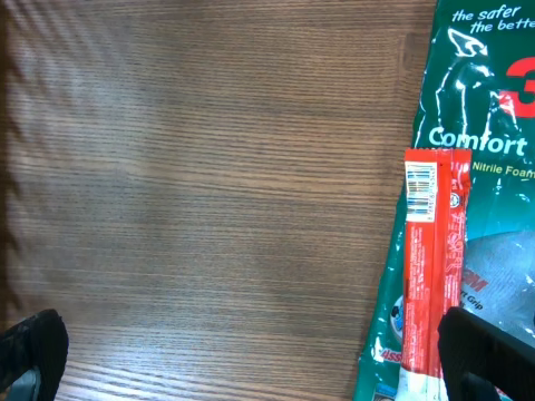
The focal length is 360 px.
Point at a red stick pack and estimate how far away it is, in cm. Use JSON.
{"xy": [436, 166], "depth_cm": 19.1}
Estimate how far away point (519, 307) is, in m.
0.18
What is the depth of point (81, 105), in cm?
22.6
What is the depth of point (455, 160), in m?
0.19
